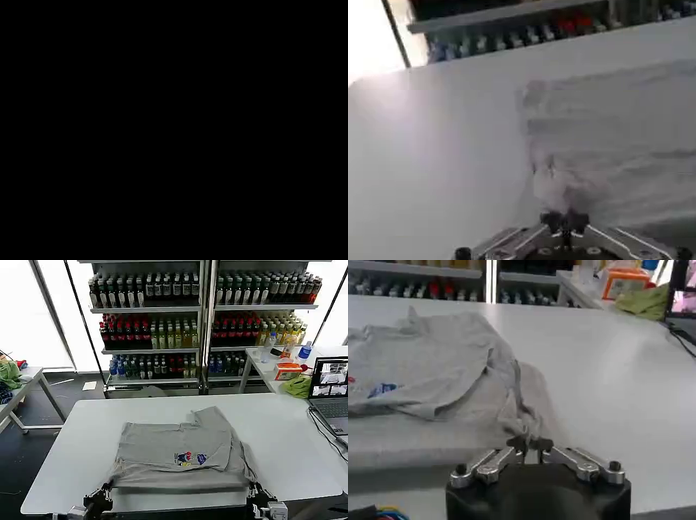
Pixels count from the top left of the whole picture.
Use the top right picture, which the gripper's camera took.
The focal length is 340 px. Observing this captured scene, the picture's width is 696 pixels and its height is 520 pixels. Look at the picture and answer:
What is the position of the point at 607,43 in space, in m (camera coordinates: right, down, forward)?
(0.156, -0.157, 0.605)

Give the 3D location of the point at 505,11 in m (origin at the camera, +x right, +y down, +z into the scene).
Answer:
(-0.061, -0.464, 1.326)

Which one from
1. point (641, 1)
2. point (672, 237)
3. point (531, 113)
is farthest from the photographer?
point (641, 1)

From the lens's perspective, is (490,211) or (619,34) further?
(619,34)

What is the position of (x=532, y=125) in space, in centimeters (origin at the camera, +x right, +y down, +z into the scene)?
(1.3, -0.5, 39.7)

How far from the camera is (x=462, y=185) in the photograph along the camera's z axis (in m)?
0.335

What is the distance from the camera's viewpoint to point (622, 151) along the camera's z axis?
32.5 centimetres

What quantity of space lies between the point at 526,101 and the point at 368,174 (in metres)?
0.212

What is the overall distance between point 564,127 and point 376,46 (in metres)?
1.941

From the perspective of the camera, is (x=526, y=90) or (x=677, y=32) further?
(x=677, y=32)

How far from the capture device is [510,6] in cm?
131.7

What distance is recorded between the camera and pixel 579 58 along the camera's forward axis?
57.0 centimetres

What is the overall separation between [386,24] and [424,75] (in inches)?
61.43

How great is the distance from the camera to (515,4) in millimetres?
1323

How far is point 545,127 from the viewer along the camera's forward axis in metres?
0.389

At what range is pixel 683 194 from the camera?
24.7 centimetres

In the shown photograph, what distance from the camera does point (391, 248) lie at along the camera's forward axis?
0.925 feet

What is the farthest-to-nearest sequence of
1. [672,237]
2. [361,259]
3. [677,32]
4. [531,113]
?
[677,32] → [531,113] → [361,259] → [672,237]

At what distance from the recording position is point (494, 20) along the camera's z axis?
1575 millimetres

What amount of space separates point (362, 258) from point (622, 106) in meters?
0.311

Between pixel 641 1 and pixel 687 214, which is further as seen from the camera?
pixel 641 1

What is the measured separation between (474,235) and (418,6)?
1.255m

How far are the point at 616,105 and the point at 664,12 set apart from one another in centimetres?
126.9
